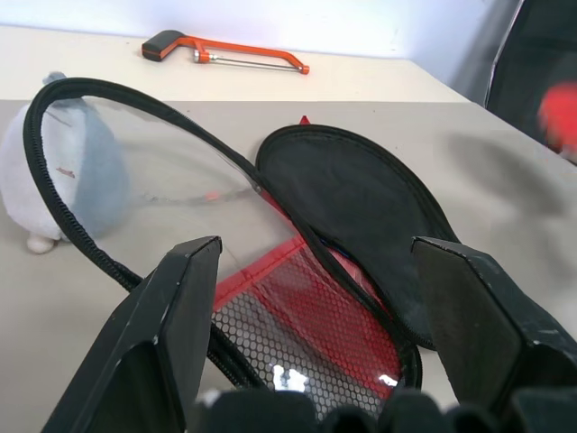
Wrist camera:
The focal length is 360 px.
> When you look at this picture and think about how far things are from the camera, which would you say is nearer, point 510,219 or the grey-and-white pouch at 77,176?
the grey-and-white pouch at 77,176
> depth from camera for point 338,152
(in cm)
39.8 cm
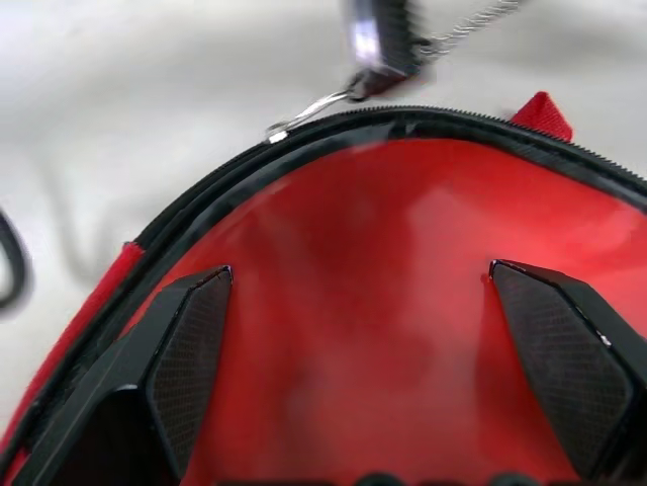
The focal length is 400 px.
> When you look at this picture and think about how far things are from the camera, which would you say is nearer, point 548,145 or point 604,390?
point 604,390
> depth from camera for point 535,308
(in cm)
8.1 cm
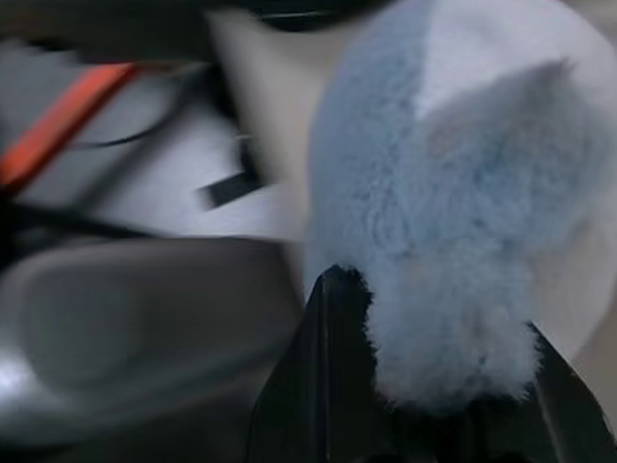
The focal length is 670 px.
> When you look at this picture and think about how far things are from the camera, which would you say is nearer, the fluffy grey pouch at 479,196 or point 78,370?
the fluffy grey pouch at 479,196
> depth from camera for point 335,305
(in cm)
7.3 cm
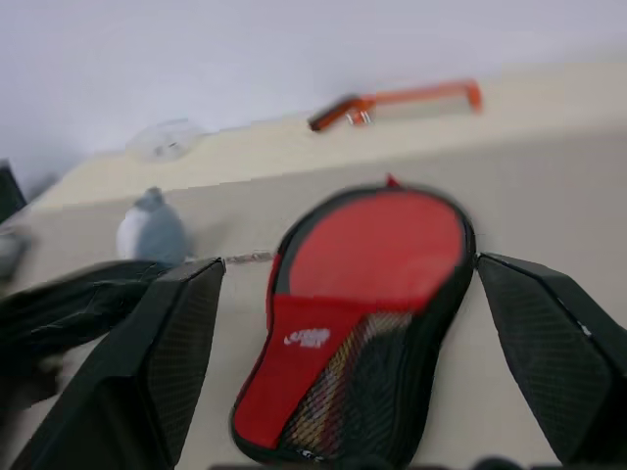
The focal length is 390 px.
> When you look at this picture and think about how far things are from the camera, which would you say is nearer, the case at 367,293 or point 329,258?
the case at 367,293
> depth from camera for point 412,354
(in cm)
23.6 cm
